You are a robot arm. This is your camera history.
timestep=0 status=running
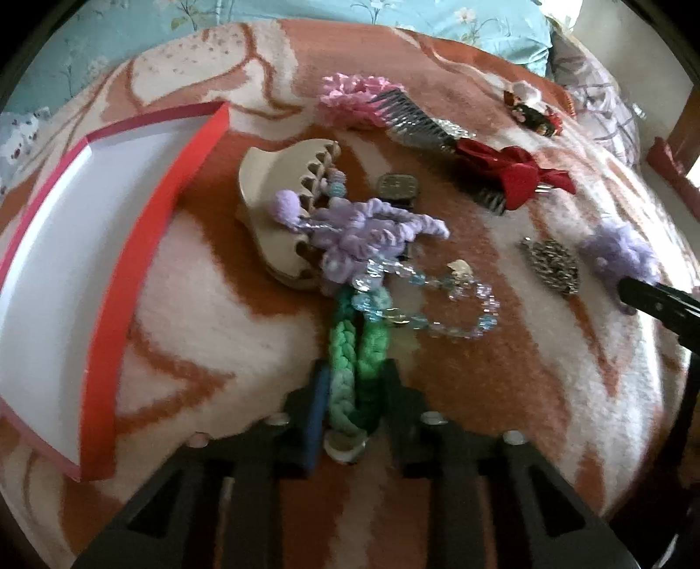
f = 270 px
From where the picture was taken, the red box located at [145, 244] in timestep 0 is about 10 cm away.
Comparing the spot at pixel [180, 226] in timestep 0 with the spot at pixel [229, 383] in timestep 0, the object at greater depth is the spot at pixel [180, 226] in timestep 0.
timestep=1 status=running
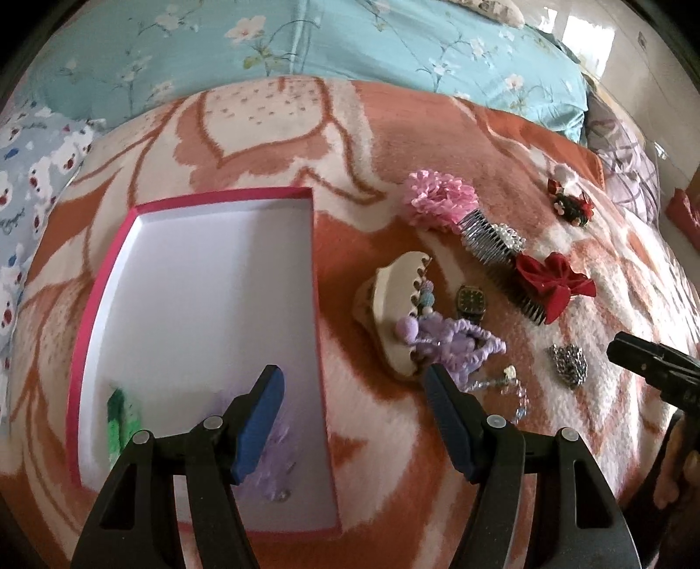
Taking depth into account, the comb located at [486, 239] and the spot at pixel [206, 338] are 27 cm apart.
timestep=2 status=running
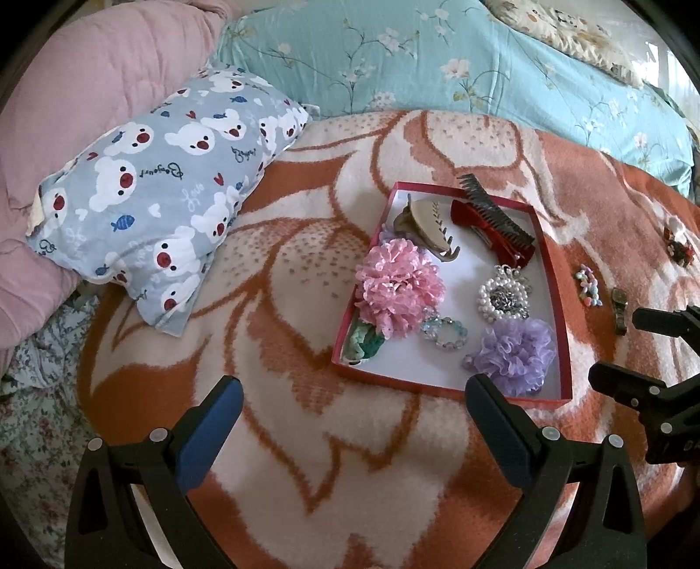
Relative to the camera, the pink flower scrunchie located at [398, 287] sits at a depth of 25 cm.
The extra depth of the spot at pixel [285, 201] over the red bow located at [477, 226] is 10 cm.
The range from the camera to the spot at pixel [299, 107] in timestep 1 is 34 cm.
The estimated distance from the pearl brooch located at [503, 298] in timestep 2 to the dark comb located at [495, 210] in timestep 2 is 15 cm.
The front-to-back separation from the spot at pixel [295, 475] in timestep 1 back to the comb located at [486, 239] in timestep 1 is 10 cm.
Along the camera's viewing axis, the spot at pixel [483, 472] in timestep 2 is 17 cm out.
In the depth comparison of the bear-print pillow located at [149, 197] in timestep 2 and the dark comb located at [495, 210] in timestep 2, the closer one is the bear-print pillow.
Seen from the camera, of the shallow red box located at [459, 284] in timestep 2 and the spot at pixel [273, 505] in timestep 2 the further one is the shallow red box located at [459, 284] in timestep 2.
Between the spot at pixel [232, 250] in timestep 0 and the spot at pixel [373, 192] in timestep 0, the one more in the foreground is the spot at pixel [232, 250] in timestep 0.
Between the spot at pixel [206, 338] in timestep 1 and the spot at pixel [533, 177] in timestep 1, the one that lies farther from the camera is the spot at pixel [533, 177] in timestep 1.
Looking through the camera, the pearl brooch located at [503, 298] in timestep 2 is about 25 cm away.
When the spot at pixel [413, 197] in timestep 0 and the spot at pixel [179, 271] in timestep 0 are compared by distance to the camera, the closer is the spot at pixel [179, 271] in timestep 0.
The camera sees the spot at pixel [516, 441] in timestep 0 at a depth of 6 cm.
